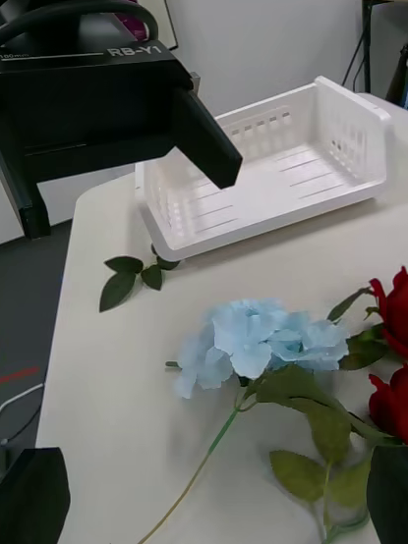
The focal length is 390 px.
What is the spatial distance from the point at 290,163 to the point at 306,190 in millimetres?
101

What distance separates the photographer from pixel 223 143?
7.95 inches

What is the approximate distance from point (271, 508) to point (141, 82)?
0.326 metres

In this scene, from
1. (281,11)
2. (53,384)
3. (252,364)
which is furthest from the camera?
(281,11)

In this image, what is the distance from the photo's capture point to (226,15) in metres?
1.948

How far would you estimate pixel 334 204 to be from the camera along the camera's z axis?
1.796ft

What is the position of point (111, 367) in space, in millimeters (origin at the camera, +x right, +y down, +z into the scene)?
(-114, 118, 478)

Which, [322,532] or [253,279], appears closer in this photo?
[322,532]

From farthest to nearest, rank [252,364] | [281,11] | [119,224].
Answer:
[281,11] → [119,224] → [252,364]

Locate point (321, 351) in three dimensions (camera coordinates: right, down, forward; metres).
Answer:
(0.091, 0.061, 0.297)

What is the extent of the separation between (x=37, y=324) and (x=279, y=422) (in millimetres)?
1763

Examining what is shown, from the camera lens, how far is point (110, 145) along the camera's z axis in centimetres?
22.0

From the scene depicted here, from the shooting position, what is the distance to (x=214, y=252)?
1.940 ft

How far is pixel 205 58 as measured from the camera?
2050mm

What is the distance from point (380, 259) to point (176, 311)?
0.888 feet

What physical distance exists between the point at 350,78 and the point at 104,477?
98.17 inches

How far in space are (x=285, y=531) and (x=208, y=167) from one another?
0.280 meters

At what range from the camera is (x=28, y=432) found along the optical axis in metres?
1.458

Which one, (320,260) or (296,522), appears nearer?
(296,522)

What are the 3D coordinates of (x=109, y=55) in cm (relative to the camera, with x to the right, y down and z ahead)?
(-4.9, -11.2, 19.8)

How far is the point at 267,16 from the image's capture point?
198.7cm

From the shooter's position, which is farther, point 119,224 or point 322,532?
point 119,224

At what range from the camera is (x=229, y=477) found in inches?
13.45
